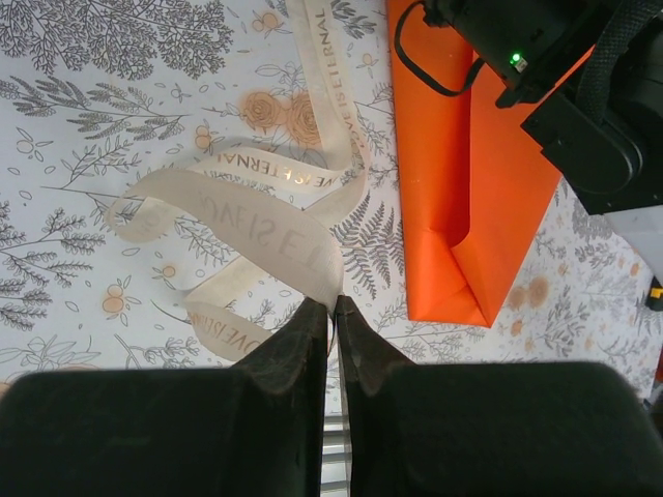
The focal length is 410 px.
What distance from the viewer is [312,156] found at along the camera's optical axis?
0.34 meters

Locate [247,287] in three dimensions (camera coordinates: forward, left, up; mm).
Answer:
(326, 65, -31)

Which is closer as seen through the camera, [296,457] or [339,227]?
[296,457]

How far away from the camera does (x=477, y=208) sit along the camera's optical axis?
0.37 metres

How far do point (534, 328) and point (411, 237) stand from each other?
0.25 m

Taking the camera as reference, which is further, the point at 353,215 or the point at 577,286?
the point at 577,286

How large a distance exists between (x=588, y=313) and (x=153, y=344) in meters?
0.57

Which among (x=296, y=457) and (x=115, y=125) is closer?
(x=296, y=457)

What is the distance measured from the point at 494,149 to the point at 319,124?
17.0cm

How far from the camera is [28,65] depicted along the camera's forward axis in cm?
24.2

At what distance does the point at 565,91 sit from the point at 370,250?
22.1 centimetres

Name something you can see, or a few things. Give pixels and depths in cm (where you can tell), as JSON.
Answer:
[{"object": "ribbon", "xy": [259, 223]}, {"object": "paper", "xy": [466, 186], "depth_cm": 35.5}]

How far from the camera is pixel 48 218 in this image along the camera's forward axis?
257mm

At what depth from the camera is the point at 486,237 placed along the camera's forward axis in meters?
0.39

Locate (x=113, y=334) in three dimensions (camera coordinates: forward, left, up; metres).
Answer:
(0.284, 0.151, -0.060)

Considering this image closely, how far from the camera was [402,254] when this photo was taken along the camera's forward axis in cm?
39.7

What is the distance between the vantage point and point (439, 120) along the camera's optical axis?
353 millimetres

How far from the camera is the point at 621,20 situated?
160 mm
